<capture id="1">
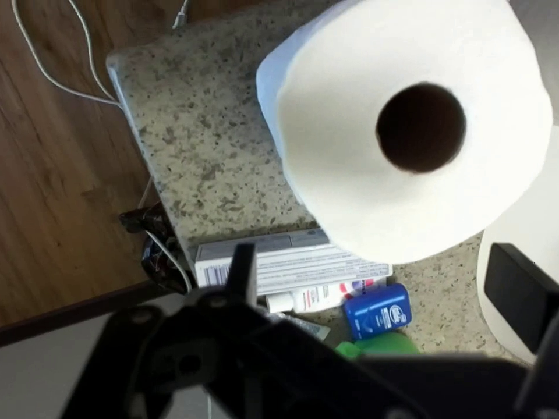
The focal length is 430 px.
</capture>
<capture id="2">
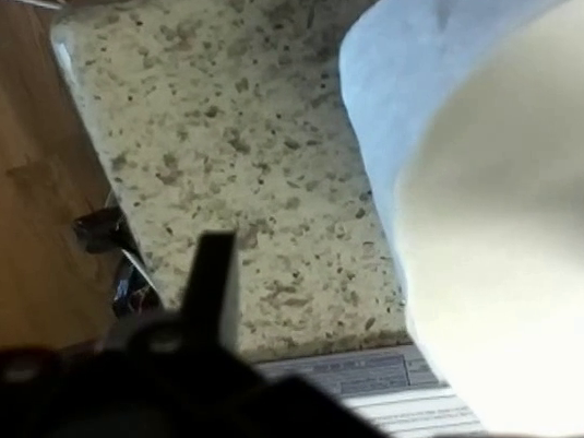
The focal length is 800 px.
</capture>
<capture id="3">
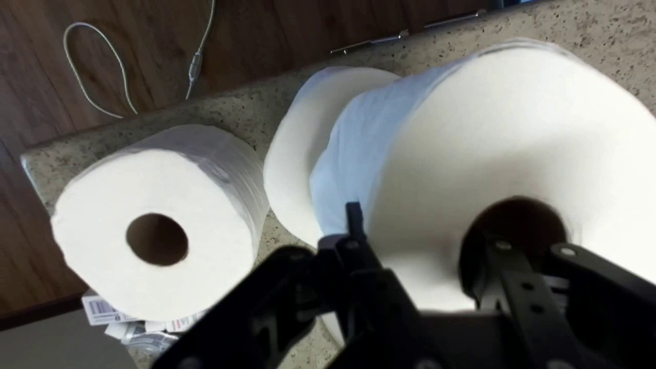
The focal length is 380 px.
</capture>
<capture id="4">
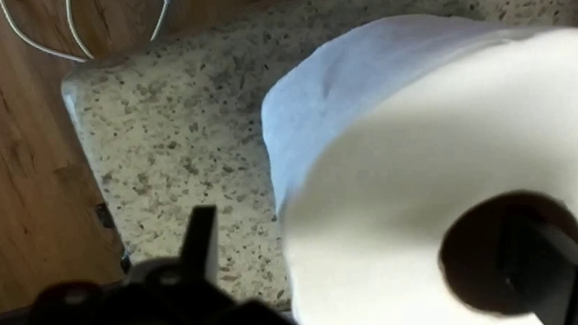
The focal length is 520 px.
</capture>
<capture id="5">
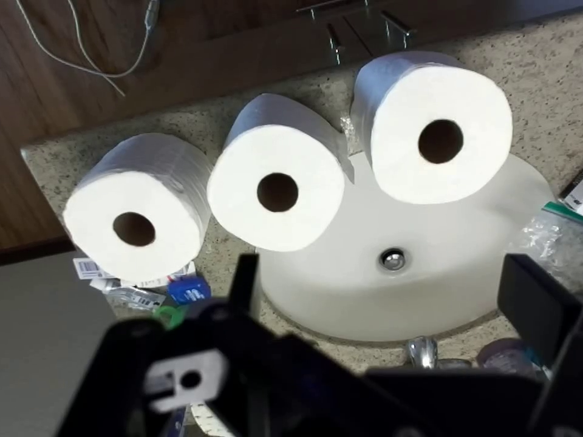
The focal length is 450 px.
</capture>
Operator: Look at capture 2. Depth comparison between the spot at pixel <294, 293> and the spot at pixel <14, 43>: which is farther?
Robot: the spot at pixel <14, 43>
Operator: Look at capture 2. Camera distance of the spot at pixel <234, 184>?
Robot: ~29.2 cm
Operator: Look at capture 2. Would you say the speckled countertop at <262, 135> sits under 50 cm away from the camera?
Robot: yes
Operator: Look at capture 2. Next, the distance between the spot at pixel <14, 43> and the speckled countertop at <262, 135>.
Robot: ~98.7 cm
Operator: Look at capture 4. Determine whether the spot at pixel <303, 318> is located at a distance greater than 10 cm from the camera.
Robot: yes
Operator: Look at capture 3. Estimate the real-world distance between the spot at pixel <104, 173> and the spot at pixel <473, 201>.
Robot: ~22.9 cm
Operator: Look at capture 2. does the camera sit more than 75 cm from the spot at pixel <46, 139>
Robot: yes
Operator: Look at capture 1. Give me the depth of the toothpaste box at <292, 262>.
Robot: ~31.3 cm
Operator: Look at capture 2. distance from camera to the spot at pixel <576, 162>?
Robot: ~16.5 cm
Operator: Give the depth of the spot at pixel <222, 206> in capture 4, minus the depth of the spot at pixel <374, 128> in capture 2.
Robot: 8.0 cm
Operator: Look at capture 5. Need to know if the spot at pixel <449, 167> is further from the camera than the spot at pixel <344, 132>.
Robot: no
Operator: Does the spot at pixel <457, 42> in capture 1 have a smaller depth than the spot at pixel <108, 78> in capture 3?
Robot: yes
